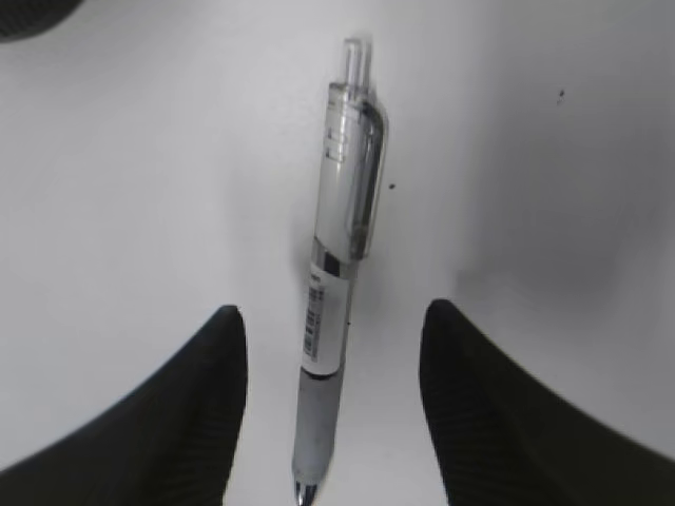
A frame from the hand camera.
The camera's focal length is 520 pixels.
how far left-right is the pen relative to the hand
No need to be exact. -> Right: 6 millimetres
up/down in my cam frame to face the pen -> Up
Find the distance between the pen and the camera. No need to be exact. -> 136 millimetres
